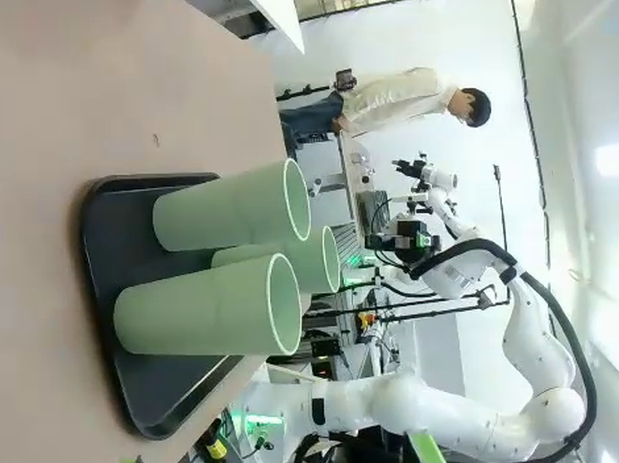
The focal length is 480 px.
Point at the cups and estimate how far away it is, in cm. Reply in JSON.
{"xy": [212, 305], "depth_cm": 37.4}
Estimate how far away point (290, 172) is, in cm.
49.2
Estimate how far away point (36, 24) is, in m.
0.333
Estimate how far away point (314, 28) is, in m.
3.034
